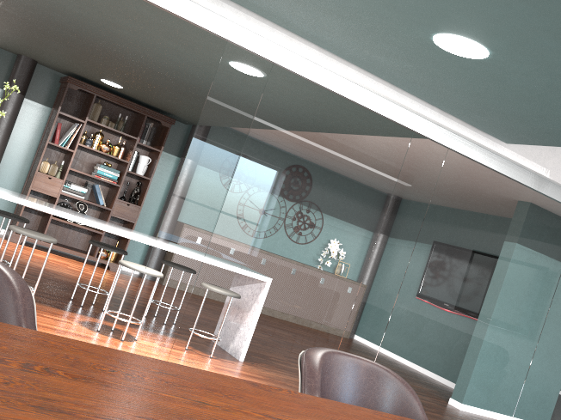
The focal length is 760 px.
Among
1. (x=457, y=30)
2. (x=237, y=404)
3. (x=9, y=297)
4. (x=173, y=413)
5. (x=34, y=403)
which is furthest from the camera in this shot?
(x=457, y=30)

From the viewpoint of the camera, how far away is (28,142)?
9.17 m

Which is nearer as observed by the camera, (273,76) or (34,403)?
(34,403)

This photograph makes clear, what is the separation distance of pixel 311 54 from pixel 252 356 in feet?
5.47

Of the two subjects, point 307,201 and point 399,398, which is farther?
point 307,201

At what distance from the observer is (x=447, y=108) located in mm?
4327

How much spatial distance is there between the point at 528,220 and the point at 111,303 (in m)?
3.67

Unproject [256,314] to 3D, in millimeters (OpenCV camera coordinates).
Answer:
(-128, 575, 4174)

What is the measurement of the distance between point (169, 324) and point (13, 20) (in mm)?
3877

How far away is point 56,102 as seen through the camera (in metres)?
9.10

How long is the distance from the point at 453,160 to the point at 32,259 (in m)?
4.86

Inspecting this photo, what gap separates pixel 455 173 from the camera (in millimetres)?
4664

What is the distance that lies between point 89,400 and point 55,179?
8.16 meters

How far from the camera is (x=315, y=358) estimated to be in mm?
1993

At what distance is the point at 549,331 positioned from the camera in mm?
5189

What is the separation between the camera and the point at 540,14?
2.60 metres

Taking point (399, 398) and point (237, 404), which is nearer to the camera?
point (237, 404)

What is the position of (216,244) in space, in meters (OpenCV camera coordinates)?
(-0.33, 0.18, 4.02)

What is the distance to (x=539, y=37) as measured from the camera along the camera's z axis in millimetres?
2804

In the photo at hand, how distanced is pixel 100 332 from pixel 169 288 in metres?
1.57

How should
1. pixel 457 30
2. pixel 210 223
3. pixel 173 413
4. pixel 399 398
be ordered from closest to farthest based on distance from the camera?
pixel 173 413 → pixel 399 398 → pixel 457 30 → pixel 210 223

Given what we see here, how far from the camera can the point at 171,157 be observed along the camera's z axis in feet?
32.6

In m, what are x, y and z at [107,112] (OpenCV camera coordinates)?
(-2.11, -1.18, 9.45)
